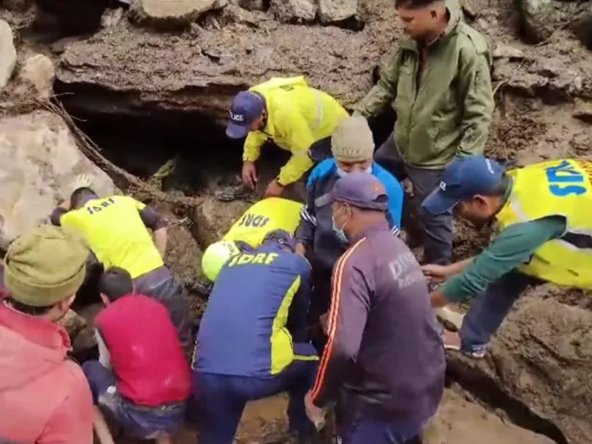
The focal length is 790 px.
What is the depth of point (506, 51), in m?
5.164
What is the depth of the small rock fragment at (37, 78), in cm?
535.9
